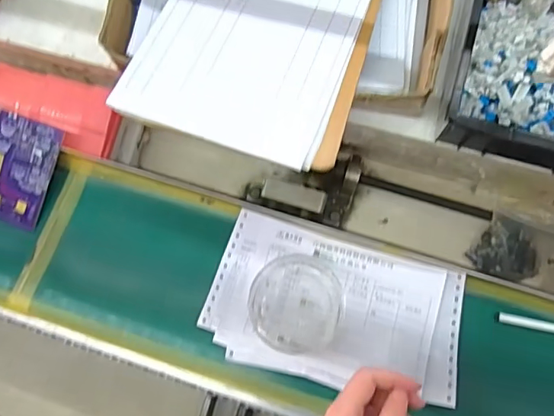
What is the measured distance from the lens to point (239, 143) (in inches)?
18.62

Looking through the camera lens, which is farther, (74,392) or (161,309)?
(74,392)

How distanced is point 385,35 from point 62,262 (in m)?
0.453

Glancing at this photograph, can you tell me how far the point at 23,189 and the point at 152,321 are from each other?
0.222 meters

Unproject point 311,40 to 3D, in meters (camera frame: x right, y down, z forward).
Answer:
(0.037, -0.179, 0.511)

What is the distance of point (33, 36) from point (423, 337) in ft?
1.929

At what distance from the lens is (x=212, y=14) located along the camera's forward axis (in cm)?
52.4

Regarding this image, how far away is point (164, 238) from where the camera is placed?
1.835 feet

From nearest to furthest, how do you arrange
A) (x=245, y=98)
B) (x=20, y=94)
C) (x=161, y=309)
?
(x=245, y=98) → (x=161, y=309) → (x=20, y=94)

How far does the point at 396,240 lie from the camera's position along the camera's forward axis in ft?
2.233

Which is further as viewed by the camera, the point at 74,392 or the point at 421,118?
the point at 74,392

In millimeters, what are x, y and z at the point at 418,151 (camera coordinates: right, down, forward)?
(176, -71, 603)

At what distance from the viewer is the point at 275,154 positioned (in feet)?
1.531

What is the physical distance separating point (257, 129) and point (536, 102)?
321 mm

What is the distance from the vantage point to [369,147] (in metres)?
0.618

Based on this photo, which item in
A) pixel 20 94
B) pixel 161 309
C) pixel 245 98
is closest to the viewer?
pixel 245 98

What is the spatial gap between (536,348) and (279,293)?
11.18 inches

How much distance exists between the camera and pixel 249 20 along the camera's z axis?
0.522 m

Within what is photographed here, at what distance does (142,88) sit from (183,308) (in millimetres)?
241

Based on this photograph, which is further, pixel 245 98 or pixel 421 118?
pixel 421 118

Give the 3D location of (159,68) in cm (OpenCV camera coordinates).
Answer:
(-12.2, -14.5, 50.1)

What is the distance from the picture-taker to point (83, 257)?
22.15 inches

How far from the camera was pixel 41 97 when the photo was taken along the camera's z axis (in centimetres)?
61.6
